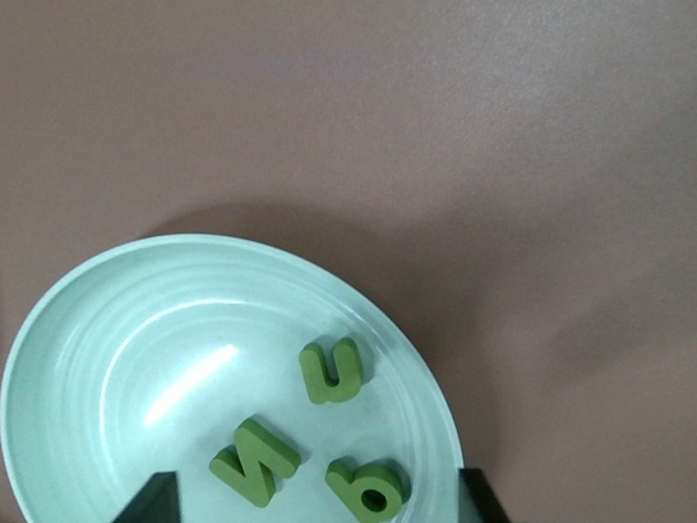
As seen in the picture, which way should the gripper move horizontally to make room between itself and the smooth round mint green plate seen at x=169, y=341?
Right.
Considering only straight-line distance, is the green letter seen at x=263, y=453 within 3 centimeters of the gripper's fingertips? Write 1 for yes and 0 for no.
0
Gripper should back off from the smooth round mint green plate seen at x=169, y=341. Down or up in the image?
Down.
